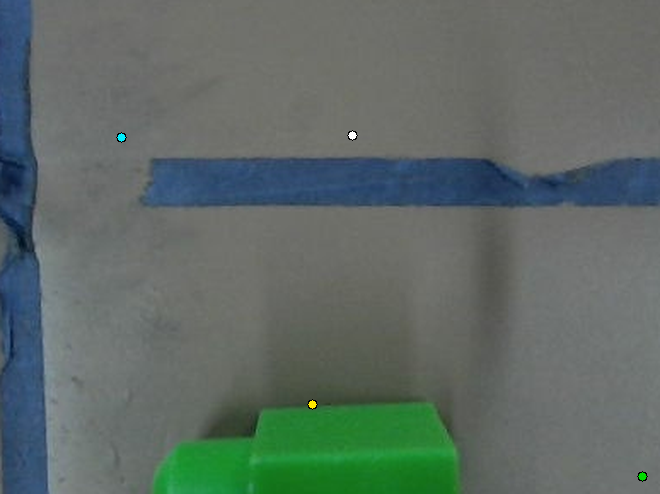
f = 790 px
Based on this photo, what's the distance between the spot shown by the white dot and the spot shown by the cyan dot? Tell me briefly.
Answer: Around 49 mm.
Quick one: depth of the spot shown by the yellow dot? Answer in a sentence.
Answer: It's roughly 173 mm from the lens.
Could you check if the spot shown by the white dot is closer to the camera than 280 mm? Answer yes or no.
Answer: Yes.
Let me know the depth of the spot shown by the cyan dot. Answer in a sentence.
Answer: I'd say 167 mm.
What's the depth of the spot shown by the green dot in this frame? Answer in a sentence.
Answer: It's roughly 176 mm from the lens.
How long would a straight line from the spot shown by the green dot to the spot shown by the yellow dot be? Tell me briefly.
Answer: About 74 mm apart.
